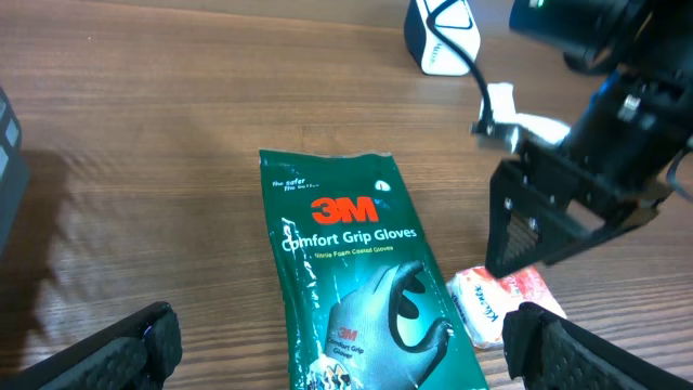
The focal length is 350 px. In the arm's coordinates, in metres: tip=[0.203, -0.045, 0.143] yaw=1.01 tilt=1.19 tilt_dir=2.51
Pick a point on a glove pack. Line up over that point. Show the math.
Glove pack: at (347, 250)
Going straight down, the gripper lands: below the image
Offset right in the image: about 0.024 m
Offset up in the image: about 0.112 m
Image right, in the arm's axes = (cos(yaw), sin(yaw)) = (cos(1.01), sin(1.01)) = (0.532, 0.847)
Image up, in the arm's axes = (-sin(yaw), cos(yaw)) = (-0.847, 0.532)
Move = offset right * image right + offset up * image up = 0.024 * (0.532, 0.847) + 0.112 * (-0.847, 0.532) = (-0.082, 0.080) m
New position = tip + move = (0.203, -0.045) + (-0.082, 0.080) = (0.121, 0.035) m
Distance to move = sqrt((-0.082)^2 + 0.080^2) = 0.115 m
Lined up before the move (within 0.02 m)? 0.115 >= 0.02, so no
